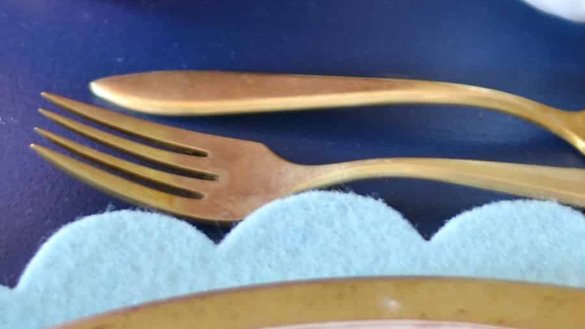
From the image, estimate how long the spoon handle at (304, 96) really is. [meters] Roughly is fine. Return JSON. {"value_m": 0.09}
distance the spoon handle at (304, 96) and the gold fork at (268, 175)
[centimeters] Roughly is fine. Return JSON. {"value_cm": 2}
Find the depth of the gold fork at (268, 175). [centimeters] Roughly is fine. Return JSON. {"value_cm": 45}
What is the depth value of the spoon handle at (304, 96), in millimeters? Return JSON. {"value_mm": 458}
